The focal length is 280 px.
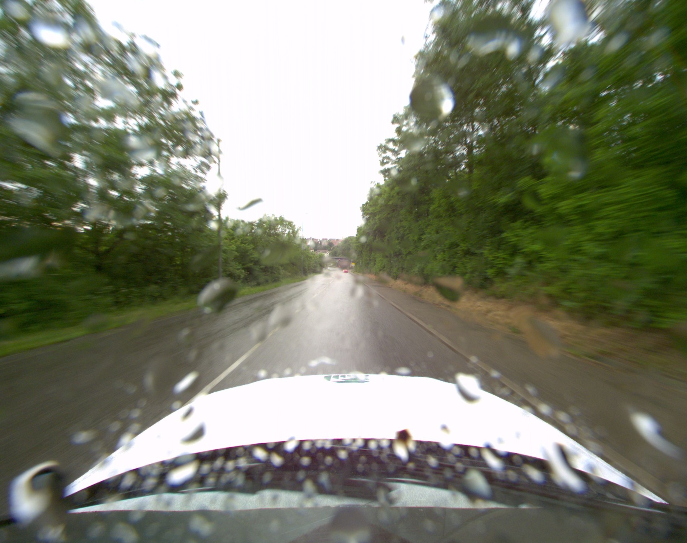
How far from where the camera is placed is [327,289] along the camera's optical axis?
71.9 feet

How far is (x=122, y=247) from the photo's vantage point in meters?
11.4

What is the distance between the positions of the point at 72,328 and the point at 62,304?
876 millimetres

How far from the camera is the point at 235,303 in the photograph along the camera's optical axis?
41.6 ft

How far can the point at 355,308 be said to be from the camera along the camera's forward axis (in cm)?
1093

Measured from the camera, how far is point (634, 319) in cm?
502

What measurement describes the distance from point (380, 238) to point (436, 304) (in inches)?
933

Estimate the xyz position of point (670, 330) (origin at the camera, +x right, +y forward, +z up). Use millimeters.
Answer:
(5201, 4486, -934)

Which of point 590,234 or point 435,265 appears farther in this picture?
point 435,265

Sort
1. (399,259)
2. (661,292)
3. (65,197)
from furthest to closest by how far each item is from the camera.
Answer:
1. (399,259)
2. (65,197)
3. (661,292)

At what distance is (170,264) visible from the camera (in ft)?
44.8

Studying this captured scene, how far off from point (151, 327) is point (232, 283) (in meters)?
13.8

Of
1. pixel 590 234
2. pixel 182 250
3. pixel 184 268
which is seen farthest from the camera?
pixel 184 268

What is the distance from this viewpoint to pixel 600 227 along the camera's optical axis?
5.62 m

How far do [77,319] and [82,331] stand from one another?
31.2 inches

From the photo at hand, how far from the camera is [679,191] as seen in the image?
14.5 feet

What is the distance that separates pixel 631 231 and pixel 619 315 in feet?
5.18

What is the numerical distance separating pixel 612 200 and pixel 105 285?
1388 centimetres

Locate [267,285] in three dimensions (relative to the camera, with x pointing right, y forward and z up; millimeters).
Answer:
(-6321, 23385, -1182)

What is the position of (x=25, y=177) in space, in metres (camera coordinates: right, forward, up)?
(-6.24, 5.43, 1.81)

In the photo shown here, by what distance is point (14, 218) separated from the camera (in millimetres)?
6490

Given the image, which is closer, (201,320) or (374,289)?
(201,320)

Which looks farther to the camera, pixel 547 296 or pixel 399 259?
pixel 399 259
